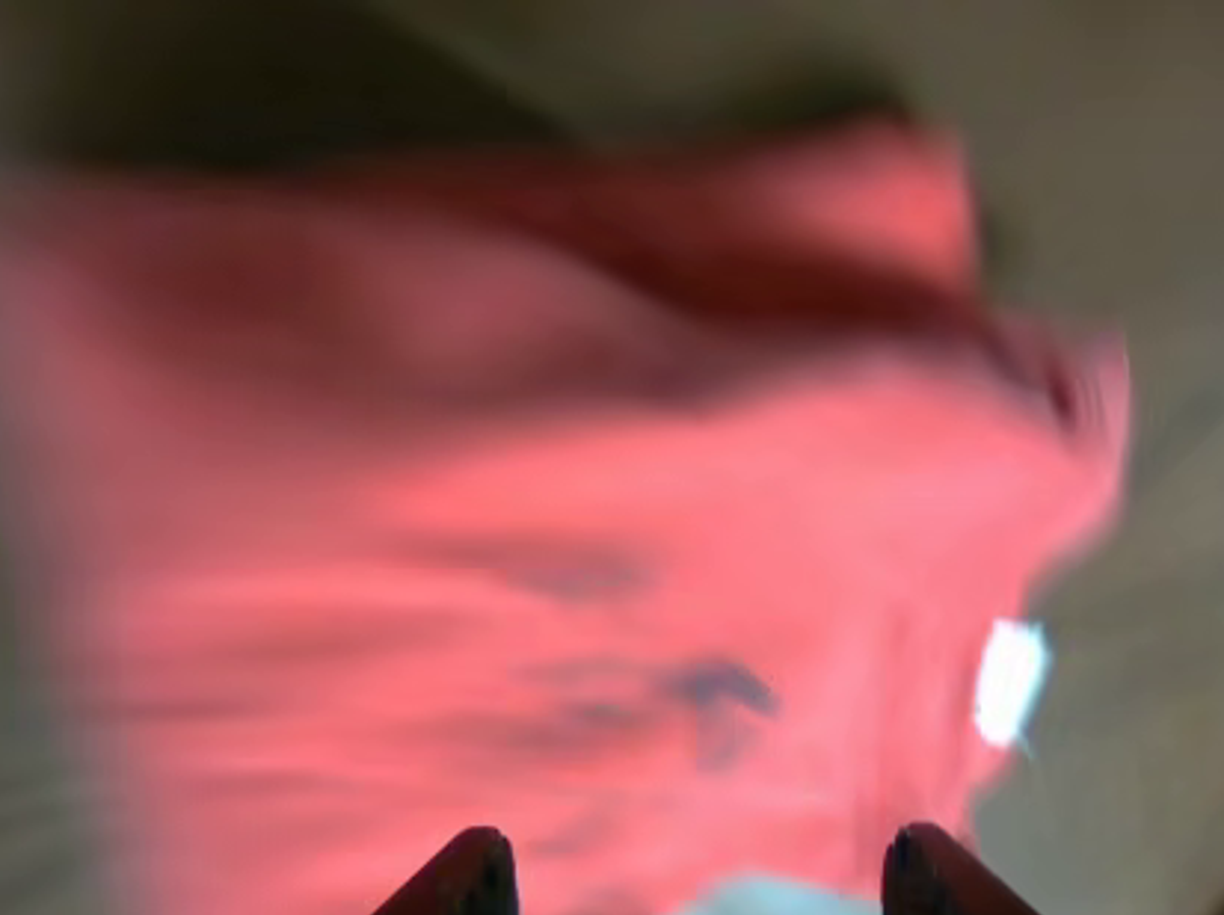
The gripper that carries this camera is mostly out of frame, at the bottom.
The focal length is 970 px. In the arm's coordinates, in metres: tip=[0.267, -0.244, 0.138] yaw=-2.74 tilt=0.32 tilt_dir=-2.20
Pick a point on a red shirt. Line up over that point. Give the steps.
Red shirt: at (549, 507)
Where the gripper would land: (539, 516)
Offset right in the picture ≈ 0.003 m
Offset up in the picture ≈ 0.002 m
Picture right, in the arm's axes = (cos(yaw), sin(yaw)) = (cos(-2.74), sin(-2.74)) = (-0.920, -0.391)
Picture up, in the arm's axes = (-sin(yaw), cos(yaw)) = (0.391, -0.920)
Move = offset right × picture right + offset up × picture up = 0.003 × (-0.920, -0.391) + 0.002 × (0.391, -0.920) = (-0.002, -0.003) m
New position = tip + move = (0.267, -0.244) + (-0.002, -0.003) = (0.265, -0.247) m
Length of the move = √((-0.002)² + (-0.003)²) = 0.004 m
Already lined up (within 0.02 m)? 0.004 < 0.02, so yes
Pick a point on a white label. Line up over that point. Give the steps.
White label: at (1015, 682)
Where the gripper would land: (539, 516)
Offset right in the picture ≈ 0.139 m
Offset up in the picture ≈ -0.063 m
Picture right, in the arm's axes = (cos(yaw), sin(yaw)) = (cos(-2.74), sin(-2.74)) = (-0.920, -0.391)
Picture up, in the arm's axes = (-sin(yaw), cos(yaw)) = (0.391, -0.920)
Move = offset right × picture right + offset up × picture up = 0.139 × (-0.920, -0.391) + (-0.063) × (0.391, -0.920) = (-0.153, 0.004) m
New position = tip + move = (0.267, -0.244) + (-0.153, 0.004) = (0.114, -0.240) m
Length of the move = √((-0.153)² + 0.004²) = 0.153 m
Already lined up (within 0.02 m)? 0.153 ≥ 0.02, so no
